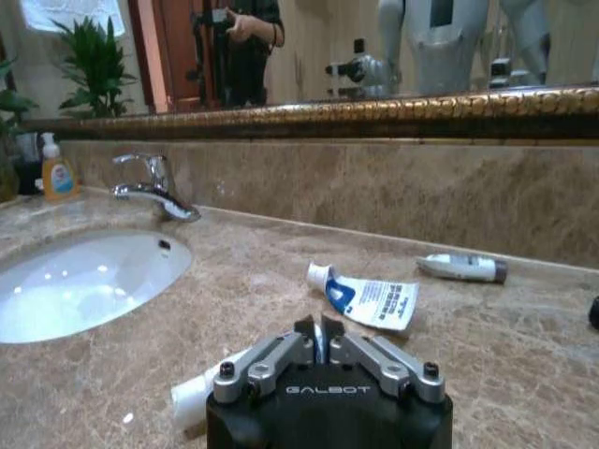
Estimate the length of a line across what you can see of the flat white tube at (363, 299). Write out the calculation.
Physical span ≈ 11.7 cm
Edge pixels: (322, 291), (413, 309)
Span in pixels = √((413 − 322)² + (309 − 291)²) = 93 px
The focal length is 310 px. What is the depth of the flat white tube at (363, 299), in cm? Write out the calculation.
Depth = focal length × physical span / span in pixels = 310 × 11.7 / 93 = 39.0 cm
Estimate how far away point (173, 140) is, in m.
0.797
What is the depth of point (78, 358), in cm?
34.9
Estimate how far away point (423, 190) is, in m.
0.488
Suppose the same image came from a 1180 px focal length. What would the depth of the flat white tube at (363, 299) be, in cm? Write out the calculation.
Depth = focal length × physical span / span in pixels = 1180 × 11.7 / 93 = 148.5 cm
